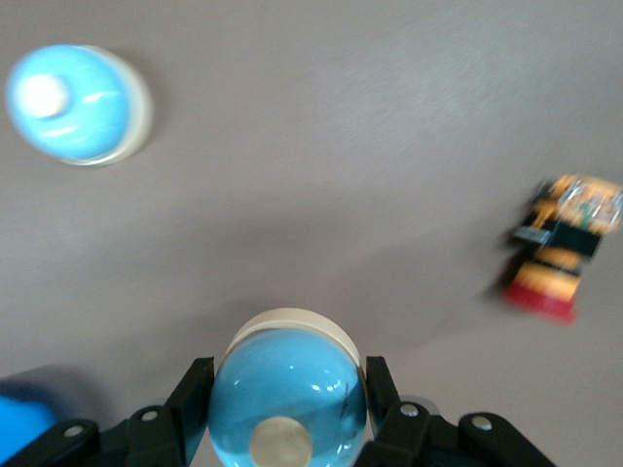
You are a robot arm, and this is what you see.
Quick one: the surface at [155, 298] nearer the lens than the blue bell located at [287, 394]?
Answer:
no
Estimate depth: the surface at [212, 161]. Use a full sentence.
Answer:
The surface at [212, 161] lies at roughly 22.0 centimeters from the camera.
Measure the straight-line distance from the blue bell located at [287, 394] to the surface at [262, 203]. Use a full sentence.
Answer:
Measured in 3D, the distance from the blue bell located at [287, 394] to the surface at [262, 203] is 12.6 centimeters.
